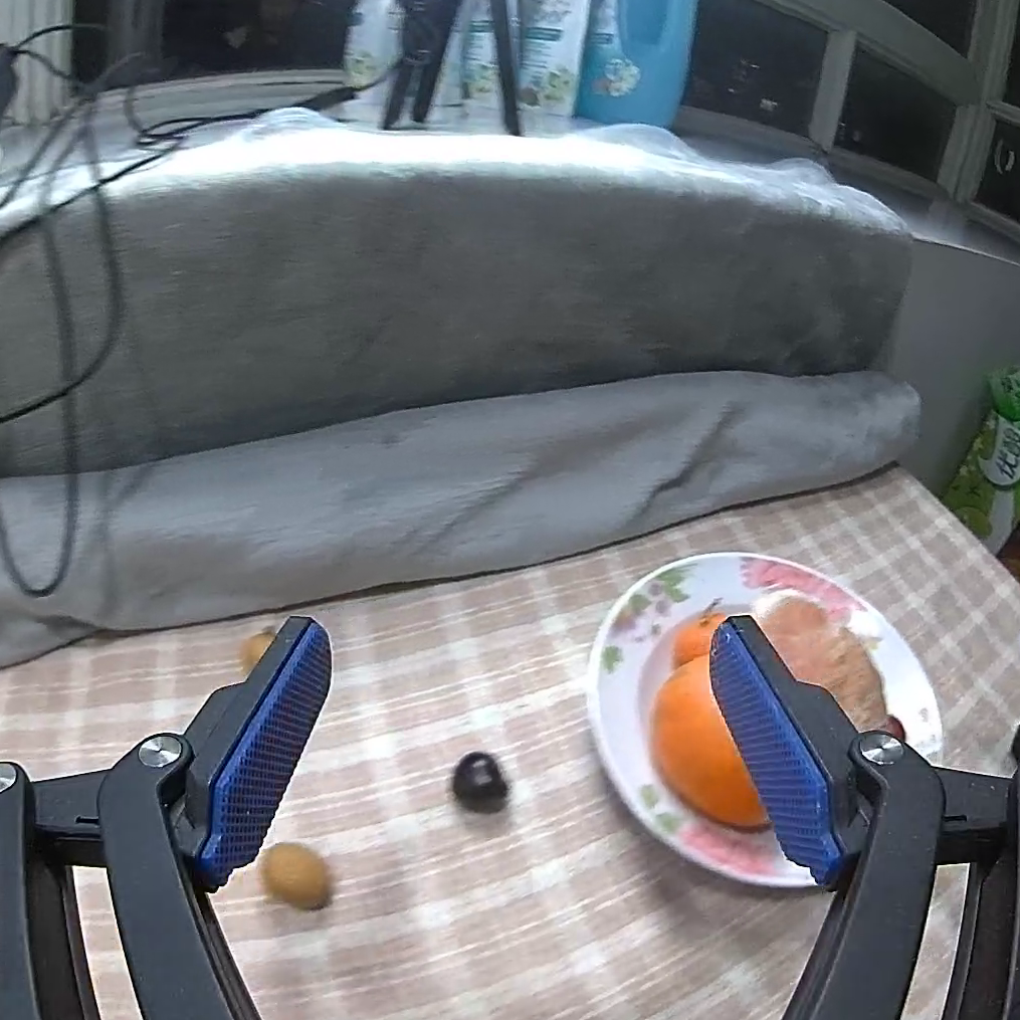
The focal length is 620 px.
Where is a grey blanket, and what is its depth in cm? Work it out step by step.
Pixel: (429, 475)
Endpoints: (327, 428), (352, 590)
Apparent size = √((352 − 327)² + (590 − 428)²) = 164 px
Real size ≈ 7.9 cm
Depth = focal length × real size ÷ apparent size = 620 × 7.9 ÷ 164 = 29.9 cm
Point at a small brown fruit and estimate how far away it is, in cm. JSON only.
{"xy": [294, 874], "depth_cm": 17.1}
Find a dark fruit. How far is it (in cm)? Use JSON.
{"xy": [479, 784], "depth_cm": 21.6}
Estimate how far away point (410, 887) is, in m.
0.19
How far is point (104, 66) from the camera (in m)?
0.66
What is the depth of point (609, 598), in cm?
32.3
